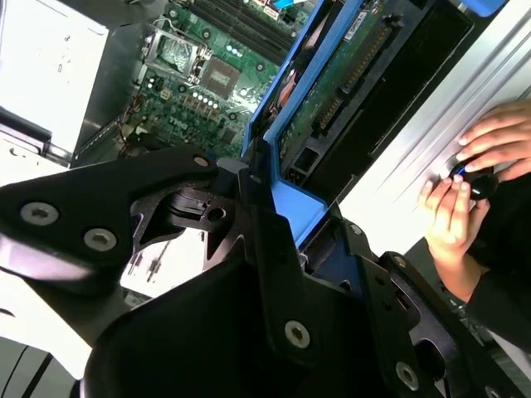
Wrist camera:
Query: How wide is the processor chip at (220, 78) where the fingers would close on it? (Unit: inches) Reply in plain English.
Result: The true width of the processor chip at (220, 78) is 1.6in.
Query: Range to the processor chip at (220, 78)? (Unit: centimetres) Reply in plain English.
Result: The distance between the lens and the processor chip at (220, 78) is 42.0cm.
